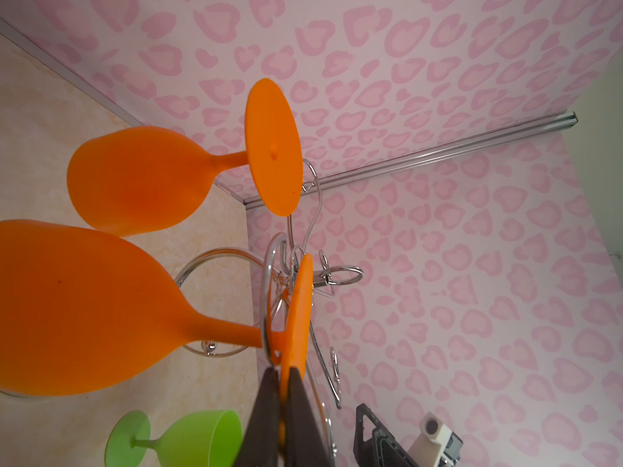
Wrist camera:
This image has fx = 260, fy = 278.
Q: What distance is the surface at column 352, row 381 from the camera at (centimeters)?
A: It's 78.9 cm away.
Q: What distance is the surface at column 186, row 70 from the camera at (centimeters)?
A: It's 42.7 cm away.
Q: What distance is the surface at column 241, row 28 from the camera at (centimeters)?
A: It's 39.1 cm away.
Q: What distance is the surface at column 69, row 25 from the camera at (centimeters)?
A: It's 32.2 cm away.
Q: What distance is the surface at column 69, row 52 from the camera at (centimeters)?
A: It's 35.2 cm away.
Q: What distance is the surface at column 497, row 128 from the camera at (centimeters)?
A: It's 80.4 cm away.
